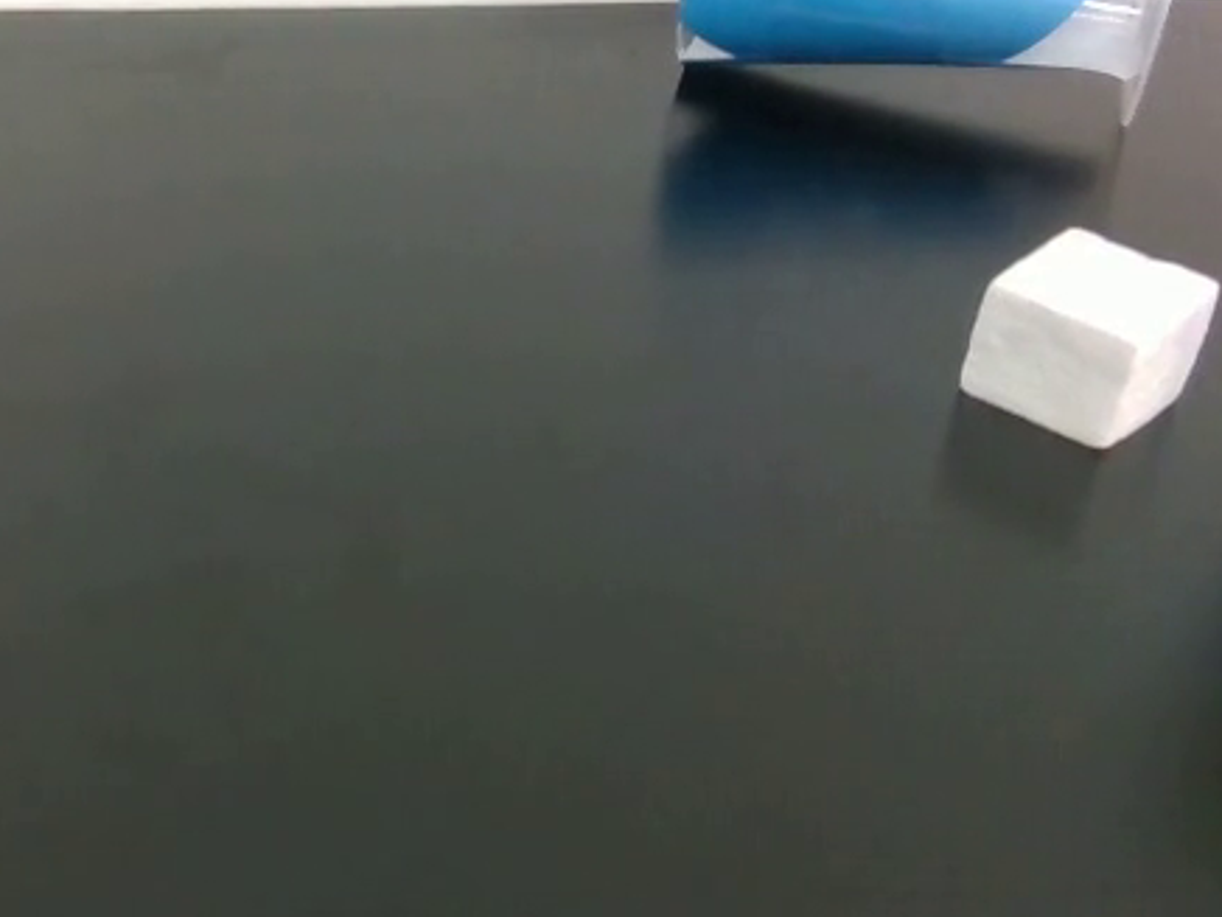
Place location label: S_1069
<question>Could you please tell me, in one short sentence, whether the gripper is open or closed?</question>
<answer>The gripper's fingers can't be clearly seen in this photo, so I can't tell whether it is open or closed.</answer>
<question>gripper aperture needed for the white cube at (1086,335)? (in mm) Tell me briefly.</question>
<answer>Edge to edge, the white cube at (1086,335) spans 47 mm.</answer>
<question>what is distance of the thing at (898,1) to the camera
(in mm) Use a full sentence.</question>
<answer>Looking through the camera, the thing at (898,1) is about 495 mm away.</answer>
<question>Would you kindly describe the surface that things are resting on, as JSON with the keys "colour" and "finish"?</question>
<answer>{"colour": "dark grey", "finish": "smooth, slightly reflective"}</answer>
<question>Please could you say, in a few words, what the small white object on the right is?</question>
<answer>A white cube-shaped block</answer>
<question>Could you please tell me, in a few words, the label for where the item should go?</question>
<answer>S_1069</answer>
